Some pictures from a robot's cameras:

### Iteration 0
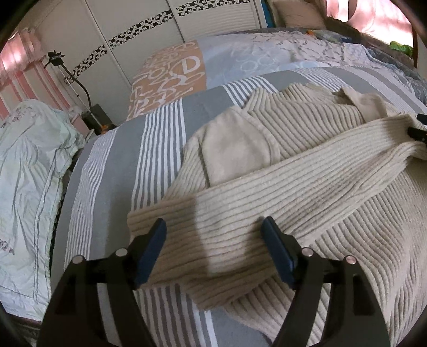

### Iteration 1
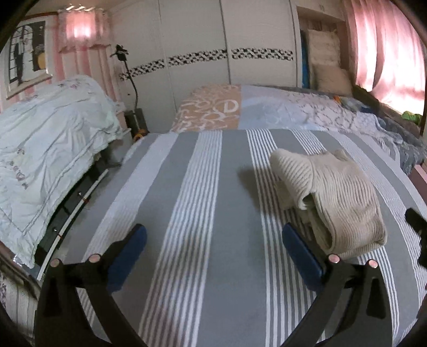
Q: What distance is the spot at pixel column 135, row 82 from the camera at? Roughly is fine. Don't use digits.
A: Two thousand two hundred fifty-three millimetres
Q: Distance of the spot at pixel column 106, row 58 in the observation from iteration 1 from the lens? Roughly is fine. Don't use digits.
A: One thousand eight hundred eighty-seven millimetres
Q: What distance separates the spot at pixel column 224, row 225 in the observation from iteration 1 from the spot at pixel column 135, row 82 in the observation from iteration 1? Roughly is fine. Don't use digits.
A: Two thousand eight hundred eighty-six millimetres
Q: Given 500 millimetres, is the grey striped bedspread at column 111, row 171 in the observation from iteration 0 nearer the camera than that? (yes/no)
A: Yes
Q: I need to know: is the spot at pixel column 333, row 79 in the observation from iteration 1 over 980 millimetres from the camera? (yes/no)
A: Yes
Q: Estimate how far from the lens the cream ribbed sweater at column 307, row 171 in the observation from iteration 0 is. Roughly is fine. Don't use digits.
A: One hundred twenty-four millimetres
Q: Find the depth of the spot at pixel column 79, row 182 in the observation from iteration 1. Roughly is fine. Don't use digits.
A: One thousand four hundred five millimetres
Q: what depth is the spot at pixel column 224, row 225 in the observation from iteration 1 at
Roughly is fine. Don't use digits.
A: Two hundred eighty-nine millimetres
